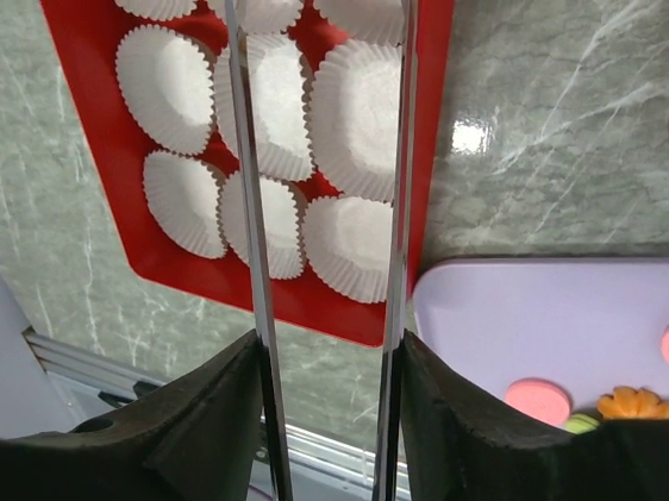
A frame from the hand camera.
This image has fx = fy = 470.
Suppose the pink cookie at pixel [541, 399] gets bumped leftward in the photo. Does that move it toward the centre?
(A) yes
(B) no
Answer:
A
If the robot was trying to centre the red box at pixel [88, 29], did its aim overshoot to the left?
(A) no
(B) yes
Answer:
A
